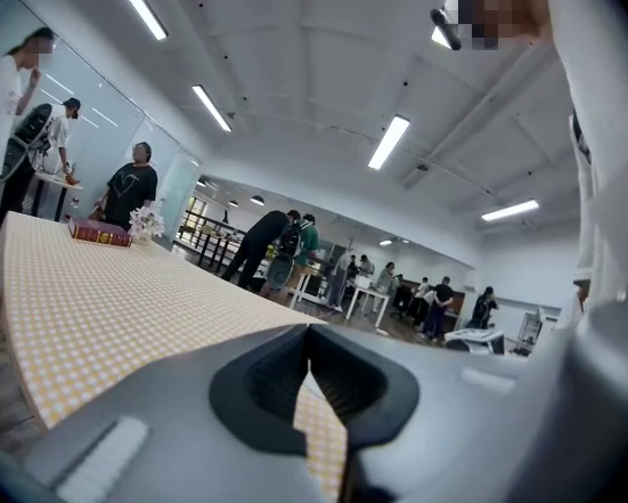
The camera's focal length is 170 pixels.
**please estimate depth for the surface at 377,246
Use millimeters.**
About 5016 mm.

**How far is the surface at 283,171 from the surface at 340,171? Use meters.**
Roughly 1.378 m.

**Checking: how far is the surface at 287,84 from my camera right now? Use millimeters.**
Depth: 2265 mm.

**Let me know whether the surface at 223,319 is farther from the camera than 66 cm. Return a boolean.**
false

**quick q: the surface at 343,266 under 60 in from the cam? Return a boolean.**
false

